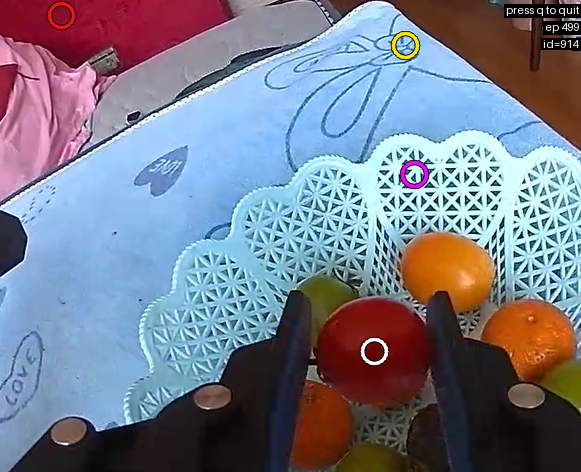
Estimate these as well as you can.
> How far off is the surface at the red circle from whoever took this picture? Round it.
107 inches
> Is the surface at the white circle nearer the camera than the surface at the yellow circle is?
yes
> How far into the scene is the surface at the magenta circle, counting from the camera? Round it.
10 inches
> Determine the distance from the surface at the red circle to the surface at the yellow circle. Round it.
122 inches
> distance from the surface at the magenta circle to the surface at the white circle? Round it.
6 inches
